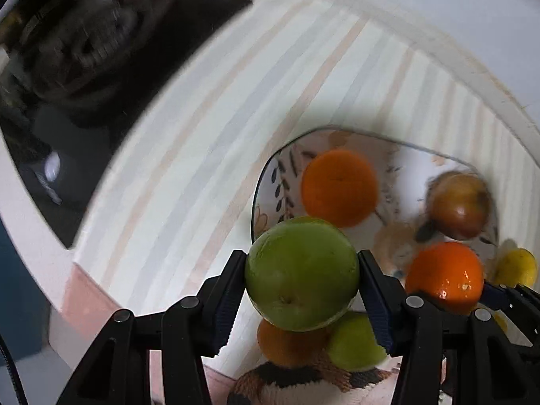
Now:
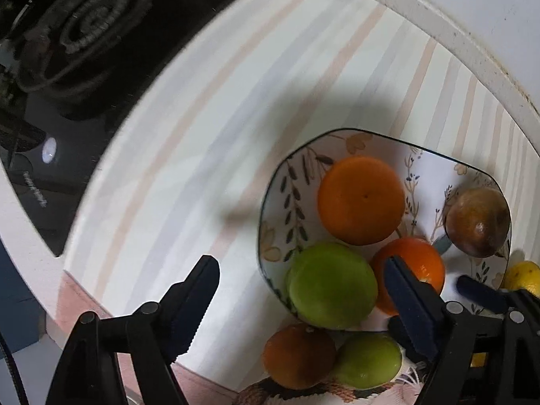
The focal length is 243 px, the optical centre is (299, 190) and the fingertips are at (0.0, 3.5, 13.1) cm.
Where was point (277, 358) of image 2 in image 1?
[270, 335]
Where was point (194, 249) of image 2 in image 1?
[196, 236]
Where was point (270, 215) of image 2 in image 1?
[262, 202]
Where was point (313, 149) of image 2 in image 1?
[299, 145]
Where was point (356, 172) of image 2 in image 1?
[334, 162]
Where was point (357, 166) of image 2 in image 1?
[335, 157]
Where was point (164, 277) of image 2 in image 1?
[168, 264]
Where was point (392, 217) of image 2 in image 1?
[369, 201]
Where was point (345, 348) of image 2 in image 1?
[336, 327]
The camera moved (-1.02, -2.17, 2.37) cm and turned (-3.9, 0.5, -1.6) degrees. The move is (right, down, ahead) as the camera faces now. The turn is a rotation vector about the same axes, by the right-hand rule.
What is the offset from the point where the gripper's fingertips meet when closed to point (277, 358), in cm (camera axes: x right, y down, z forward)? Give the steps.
In image 1: (270, 335)
Lens distortion: too large to triangulate
Depth by eye ≈ 13.5 cm
Right of the camera ≈ -1.5 cm
Down from the camera ≈ 11.3 cm
From the fingertips = (right, down, depth) - fingertips = (-1.5, 11.3, 13.5) - (0.0, 3.5, 13.1) = (-1.5, 7.8, 0.4) cm
Between the fingers? no
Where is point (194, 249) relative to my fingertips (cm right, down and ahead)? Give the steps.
In image 1: (196, 236)
Lens distortion: large, but it mostly cancels out here
With the camera's turn undone = (196, 236) rotated by (3.9, -0.5, 1.6) degrees = (194, 216)
Shift in y = 216 - 249 = -33 px
Pixels from centre = 216 - 190 = 26 px
Depth = (focal length · move down - pixels from centre · move ahead) / shift = (243 · (-2.17) - 26 · 2.37) / (-33) = (-527.31 - 61.62) / (-33) = -588.93 / (-33) = 17.8 cm
Right of the camera ≈ -8.4 cm
Down from the camera ≈ 4.7 cm
From the fingertips = (right, down, depth) - fingertips = (-8.4, 4.7, 17.8) - (0.0, 3.5, 13.1) = (-8.4, 1.2, 4.7) cm
Between the fingers? no
